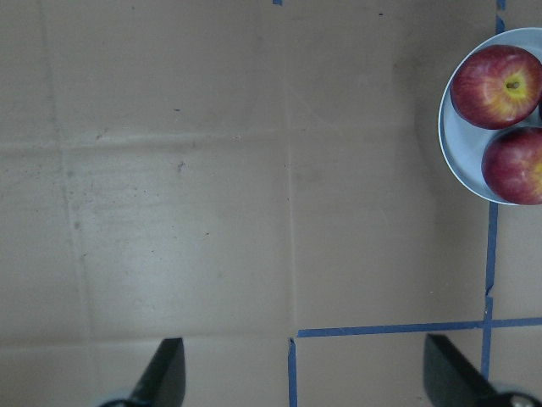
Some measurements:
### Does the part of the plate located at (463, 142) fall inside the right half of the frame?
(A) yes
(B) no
(A)

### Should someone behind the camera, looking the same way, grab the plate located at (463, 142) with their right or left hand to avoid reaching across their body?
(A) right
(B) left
(A)

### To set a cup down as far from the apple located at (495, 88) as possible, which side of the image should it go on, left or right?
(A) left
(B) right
(A)

